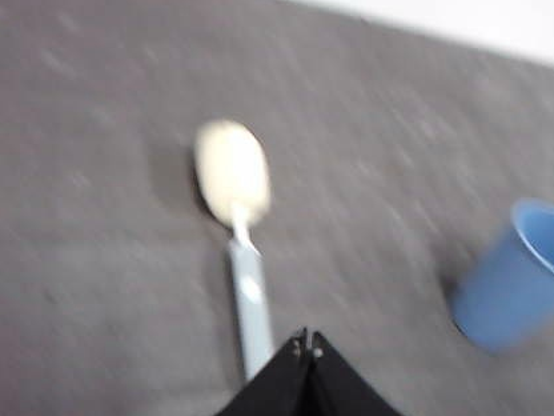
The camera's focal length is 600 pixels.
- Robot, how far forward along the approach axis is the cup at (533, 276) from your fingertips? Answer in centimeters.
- Still 28.2 cm.
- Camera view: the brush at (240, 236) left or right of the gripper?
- Left, no doubt.
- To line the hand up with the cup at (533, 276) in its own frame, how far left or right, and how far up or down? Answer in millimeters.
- It's 163 mm right and 112 mm down in the gripper's frame.
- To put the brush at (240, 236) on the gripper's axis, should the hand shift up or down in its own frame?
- Shift down.
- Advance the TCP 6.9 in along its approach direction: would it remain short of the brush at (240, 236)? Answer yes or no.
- yes
